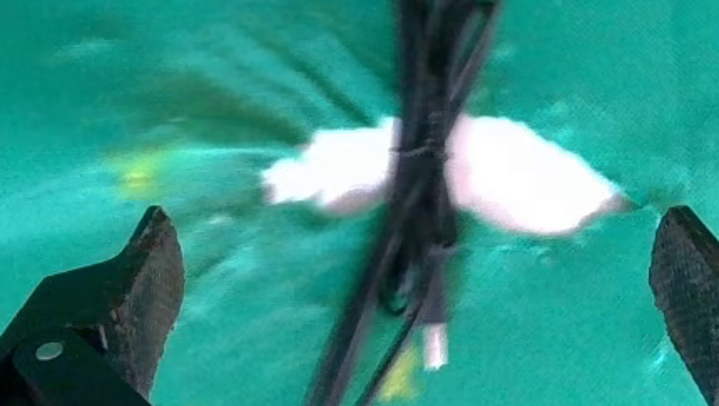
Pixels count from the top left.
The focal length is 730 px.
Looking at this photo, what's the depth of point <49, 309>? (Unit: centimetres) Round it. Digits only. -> 11
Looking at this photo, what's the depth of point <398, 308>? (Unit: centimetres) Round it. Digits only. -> 20
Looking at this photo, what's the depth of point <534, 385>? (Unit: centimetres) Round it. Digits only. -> 21
